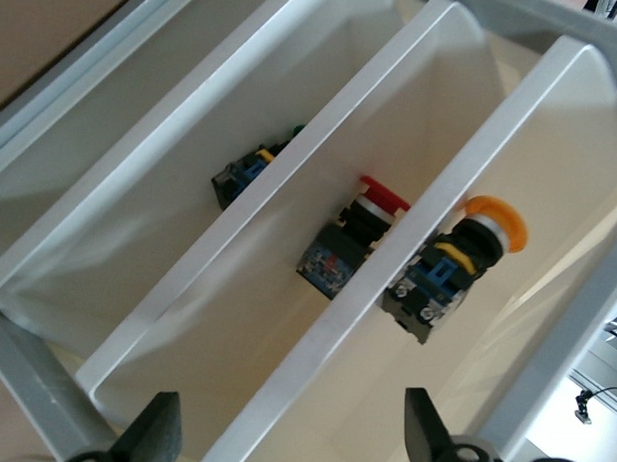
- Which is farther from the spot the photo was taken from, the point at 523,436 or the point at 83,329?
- The point at 83,329.
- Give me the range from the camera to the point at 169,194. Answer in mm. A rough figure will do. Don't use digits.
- Two hundred forty-one millimetres.
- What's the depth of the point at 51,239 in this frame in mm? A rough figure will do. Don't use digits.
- Two hundred one millimetres.
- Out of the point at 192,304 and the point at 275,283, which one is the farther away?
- The point at 275,283.
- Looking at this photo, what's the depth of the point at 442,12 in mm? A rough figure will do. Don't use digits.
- Two hundred six millimetres.
